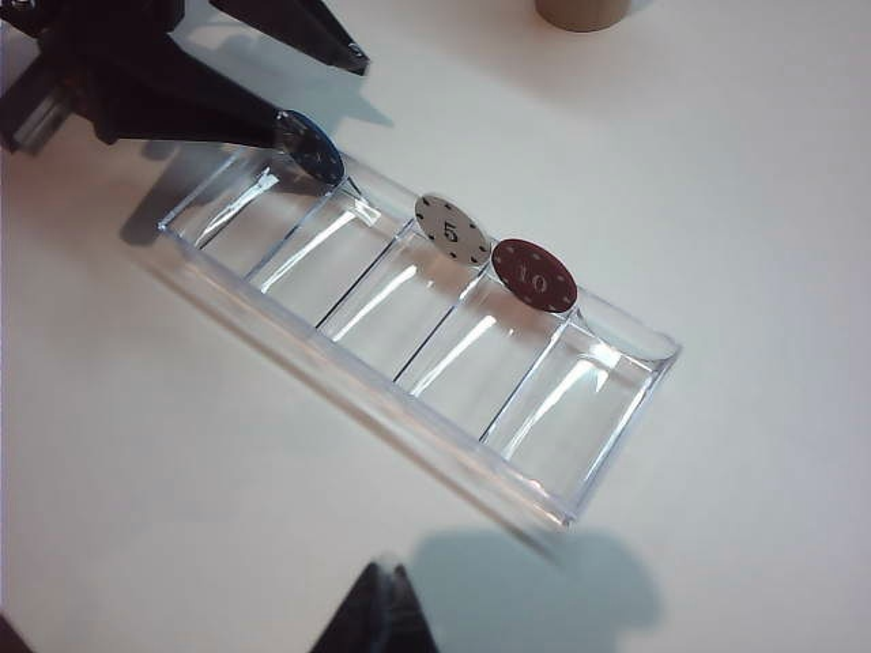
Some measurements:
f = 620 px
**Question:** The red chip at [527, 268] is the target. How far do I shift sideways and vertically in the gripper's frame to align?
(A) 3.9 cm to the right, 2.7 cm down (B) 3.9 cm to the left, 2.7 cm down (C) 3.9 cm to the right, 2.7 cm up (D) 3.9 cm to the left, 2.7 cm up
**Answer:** A

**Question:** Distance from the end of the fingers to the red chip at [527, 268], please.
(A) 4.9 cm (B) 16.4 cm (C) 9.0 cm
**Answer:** B

